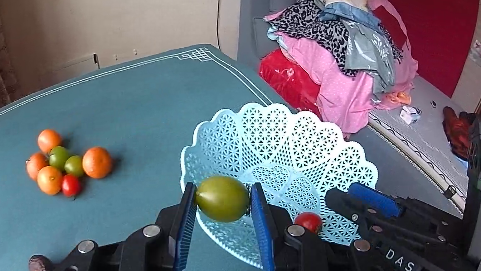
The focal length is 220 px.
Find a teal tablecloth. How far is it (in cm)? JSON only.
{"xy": [117, 108], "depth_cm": 35.6}
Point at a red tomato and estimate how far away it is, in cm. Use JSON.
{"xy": [70, 186], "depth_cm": 21.4}
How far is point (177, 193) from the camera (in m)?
0.25
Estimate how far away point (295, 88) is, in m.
1.37
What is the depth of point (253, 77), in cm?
44.4
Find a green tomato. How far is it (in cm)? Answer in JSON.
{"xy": [223, 199], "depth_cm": 10.8}
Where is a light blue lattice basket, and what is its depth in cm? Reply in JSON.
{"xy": [282, 133], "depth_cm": 29.3}
